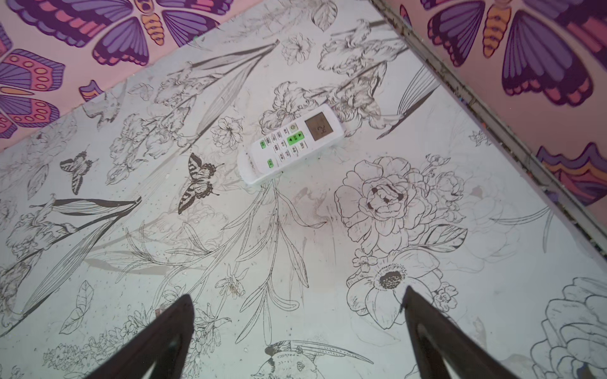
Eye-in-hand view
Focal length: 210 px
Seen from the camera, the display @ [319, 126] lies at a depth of 28.5 cm.
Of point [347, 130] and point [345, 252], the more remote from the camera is point [347, 130].
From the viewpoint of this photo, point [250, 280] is 25.8 cm away.
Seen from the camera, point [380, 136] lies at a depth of 27.8 cm.
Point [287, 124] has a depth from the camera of 29.6 cm.
